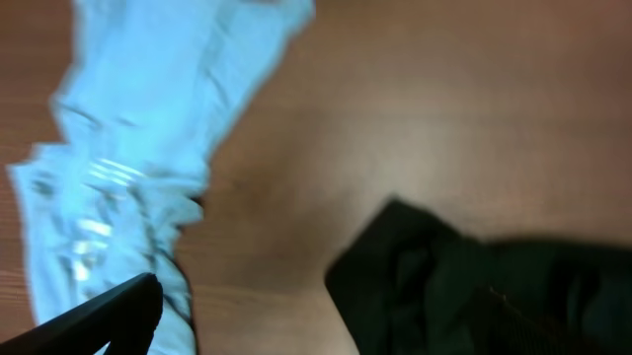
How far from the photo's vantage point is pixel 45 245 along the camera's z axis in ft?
1.156

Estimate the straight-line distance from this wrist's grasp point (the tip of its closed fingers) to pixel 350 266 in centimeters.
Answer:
27.6

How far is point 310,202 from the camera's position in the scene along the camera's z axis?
36.5 centimetres

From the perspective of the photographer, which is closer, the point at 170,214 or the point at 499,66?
the point at 170,214

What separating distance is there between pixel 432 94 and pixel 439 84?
0.014m

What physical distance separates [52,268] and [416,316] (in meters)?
0.405

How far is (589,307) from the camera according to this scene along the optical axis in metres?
0.342

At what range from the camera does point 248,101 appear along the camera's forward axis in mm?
369

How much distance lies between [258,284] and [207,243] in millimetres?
75

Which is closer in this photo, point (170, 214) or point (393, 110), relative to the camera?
point (170, 214)

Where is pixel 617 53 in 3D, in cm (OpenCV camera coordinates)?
(33.5, -13.9, 35.5)

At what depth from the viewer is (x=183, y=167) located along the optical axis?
0.359 metres

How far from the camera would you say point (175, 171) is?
358 millimetres

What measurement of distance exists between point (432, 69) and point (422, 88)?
0.079ft

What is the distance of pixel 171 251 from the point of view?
0.363 m

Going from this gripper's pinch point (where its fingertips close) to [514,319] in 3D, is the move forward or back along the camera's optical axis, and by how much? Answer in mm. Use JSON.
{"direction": "back", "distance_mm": 21}

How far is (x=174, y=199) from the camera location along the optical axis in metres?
0.341

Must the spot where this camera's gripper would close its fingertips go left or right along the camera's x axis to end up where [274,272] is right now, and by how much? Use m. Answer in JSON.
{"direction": "left", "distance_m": 0.048}

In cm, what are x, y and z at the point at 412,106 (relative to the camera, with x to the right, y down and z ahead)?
(10.7, -8.1, 36.3)

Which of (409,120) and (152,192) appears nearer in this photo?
(152,192)

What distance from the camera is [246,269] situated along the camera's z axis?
0.366 meters

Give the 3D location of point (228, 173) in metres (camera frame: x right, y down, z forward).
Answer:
(-0.102, -0.006, 0.369)

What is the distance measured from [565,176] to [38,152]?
604mm

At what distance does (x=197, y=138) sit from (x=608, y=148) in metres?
0.458

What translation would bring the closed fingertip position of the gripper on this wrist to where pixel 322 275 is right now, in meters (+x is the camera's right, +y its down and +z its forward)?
(0.007, 0.076, 0.268)
